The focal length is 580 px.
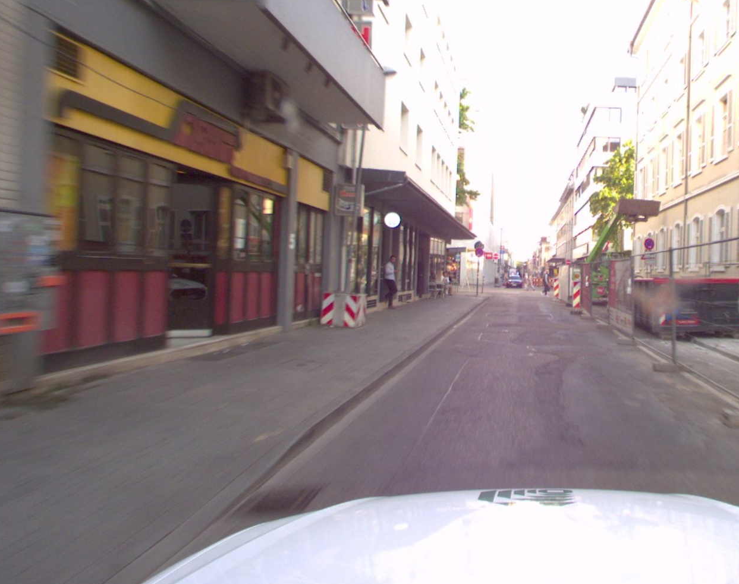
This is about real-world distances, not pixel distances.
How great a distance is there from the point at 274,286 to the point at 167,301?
135 inches

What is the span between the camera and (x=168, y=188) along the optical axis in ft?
29.3

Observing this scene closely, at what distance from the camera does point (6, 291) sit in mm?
5792

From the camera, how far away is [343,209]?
14.6 m

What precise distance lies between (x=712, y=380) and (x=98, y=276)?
320 inches

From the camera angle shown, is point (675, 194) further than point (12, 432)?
Yes

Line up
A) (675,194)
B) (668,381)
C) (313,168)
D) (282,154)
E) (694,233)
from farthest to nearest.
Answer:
(675,194)
(694,233)
(313,168)
(282,154)
(668,381)

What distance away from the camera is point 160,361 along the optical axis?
8490mm

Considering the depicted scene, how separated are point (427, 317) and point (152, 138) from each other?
424 inches

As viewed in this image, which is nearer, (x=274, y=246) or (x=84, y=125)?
(x=84, y=125)

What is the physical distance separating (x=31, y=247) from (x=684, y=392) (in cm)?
722

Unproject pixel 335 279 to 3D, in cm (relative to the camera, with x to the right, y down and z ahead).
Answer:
(-65, -33, 1498)

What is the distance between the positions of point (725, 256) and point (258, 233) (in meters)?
15.1

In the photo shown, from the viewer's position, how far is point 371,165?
670 inches

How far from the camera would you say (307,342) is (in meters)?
11.2

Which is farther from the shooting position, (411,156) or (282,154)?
(411,156)

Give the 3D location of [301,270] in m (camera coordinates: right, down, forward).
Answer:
(-1.29, -0.49, 13.37)

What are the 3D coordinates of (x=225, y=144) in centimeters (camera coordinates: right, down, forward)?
(-207, -226, 970)

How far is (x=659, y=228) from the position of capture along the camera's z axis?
2684 centimetres

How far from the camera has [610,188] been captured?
167ft

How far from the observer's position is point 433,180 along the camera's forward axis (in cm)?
2837

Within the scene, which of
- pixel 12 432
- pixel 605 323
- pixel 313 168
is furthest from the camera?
pixel 605 323

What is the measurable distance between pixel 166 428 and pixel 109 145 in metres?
3.49
